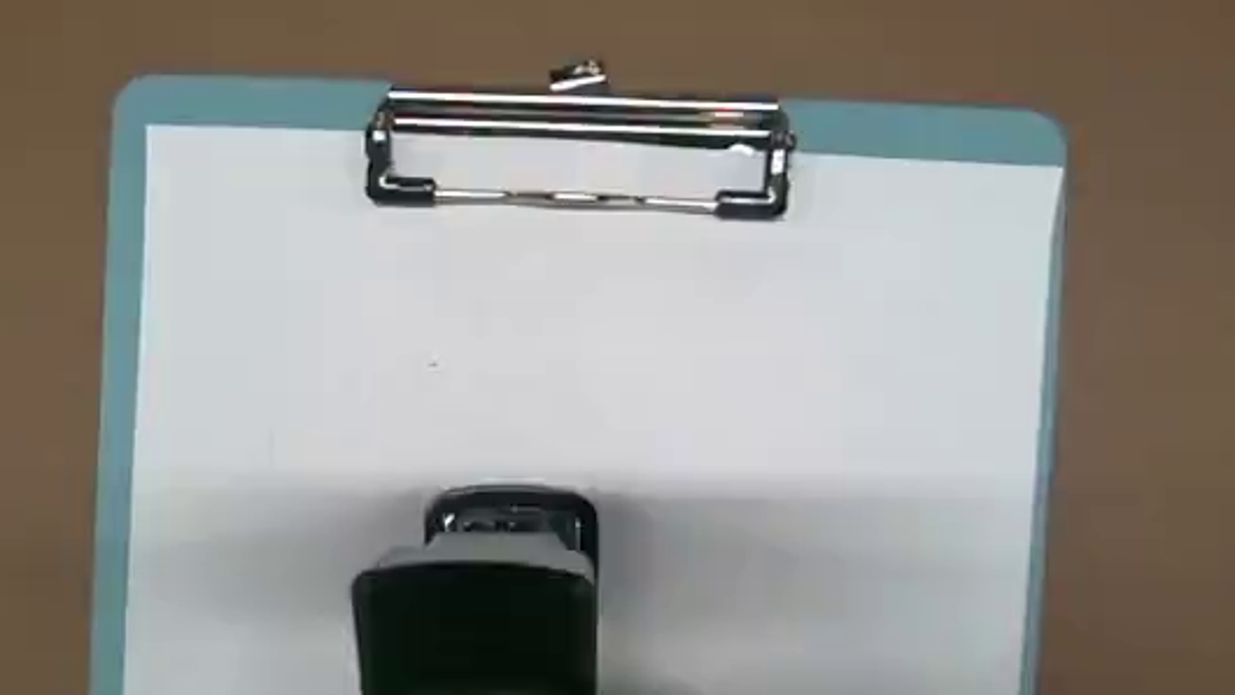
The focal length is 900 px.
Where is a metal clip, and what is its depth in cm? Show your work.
Location: (576, 110)
Edge pixels: (369, 128), (793, 145)
Size in the image = √((793 − 369)² + (145 − 128)²) = 424 px
Physical size ≈ 9.5 cm
Depth = focal length × physical size / size in the image = 900 × 9.5 / 424 = 20.2 cm
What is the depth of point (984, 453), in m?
0.206
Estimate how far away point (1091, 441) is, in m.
0.207
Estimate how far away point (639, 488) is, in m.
0.208
